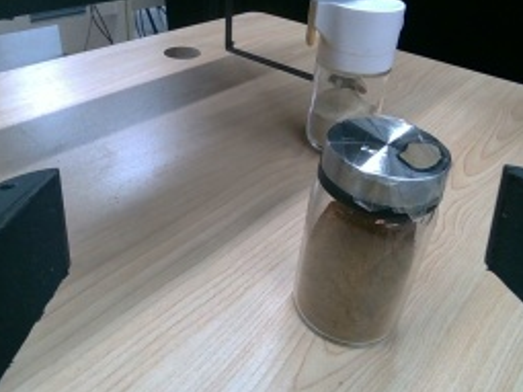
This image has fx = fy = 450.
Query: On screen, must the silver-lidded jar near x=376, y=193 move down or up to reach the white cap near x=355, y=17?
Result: up
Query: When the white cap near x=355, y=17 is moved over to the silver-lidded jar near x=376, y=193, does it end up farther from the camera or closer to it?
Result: closer
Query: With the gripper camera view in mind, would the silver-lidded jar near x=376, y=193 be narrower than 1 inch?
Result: no
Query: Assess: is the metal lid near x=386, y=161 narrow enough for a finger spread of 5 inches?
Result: yes
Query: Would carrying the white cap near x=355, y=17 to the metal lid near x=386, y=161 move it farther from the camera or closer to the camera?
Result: closer
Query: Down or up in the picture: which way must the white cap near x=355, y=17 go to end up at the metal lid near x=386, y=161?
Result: down
